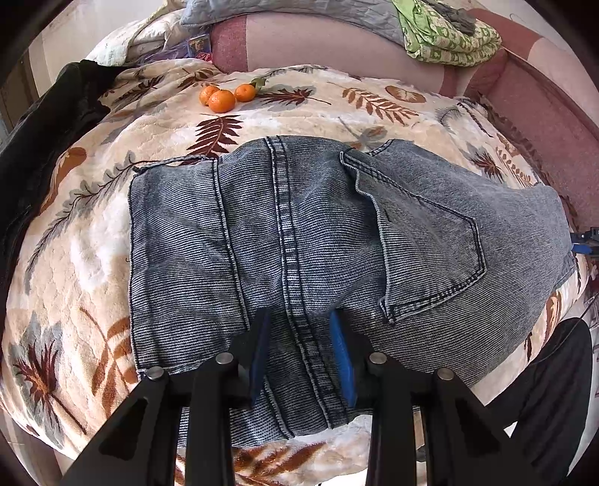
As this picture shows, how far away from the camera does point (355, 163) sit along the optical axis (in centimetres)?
14.4

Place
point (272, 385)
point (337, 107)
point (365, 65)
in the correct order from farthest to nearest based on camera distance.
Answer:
point (365, 65) → point (337, 107) → point (272, 385)

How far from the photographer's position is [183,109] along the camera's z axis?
0.263 m

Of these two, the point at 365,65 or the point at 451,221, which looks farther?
the point at 365,65

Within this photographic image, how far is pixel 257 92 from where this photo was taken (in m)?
0.304

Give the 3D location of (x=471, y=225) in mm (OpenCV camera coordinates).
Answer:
(144, -26, 150)

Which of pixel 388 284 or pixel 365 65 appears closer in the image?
pixel 388 284

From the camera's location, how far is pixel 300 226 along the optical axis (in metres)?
0.122

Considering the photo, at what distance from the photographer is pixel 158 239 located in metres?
0.118

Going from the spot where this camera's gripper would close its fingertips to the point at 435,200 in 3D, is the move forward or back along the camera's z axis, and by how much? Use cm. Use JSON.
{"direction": "forward", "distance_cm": 3.5}

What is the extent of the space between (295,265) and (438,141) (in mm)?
323

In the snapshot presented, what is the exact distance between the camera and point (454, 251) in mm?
139

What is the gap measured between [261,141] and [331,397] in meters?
0.157

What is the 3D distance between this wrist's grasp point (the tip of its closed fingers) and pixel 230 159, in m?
0.108

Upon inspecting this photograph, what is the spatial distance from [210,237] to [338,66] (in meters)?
0.618

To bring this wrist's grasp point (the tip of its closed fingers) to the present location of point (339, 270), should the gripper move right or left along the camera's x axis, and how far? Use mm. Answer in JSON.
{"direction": "right", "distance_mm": 21}

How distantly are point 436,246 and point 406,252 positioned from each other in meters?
0.034

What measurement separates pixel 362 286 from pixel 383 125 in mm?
294

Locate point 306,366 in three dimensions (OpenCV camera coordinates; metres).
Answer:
(0.004, 0.053, 0.101)

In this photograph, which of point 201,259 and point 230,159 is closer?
point 201,259

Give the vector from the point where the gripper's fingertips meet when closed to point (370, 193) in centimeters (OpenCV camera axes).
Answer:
(4.4, -7.3, 0.0)

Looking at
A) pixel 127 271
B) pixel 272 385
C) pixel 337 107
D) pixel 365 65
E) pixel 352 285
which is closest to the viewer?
pixel 272 385

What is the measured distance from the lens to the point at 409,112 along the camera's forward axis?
299 millimetres

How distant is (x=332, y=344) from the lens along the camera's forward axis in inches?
4.02

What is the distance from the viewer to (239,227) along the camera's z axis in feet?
0.407

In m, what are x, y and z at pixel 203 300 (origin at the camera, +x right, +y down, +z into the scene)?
(-0.048, 0.022, 0.107)

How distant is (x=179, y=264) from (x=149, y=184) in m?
0.065
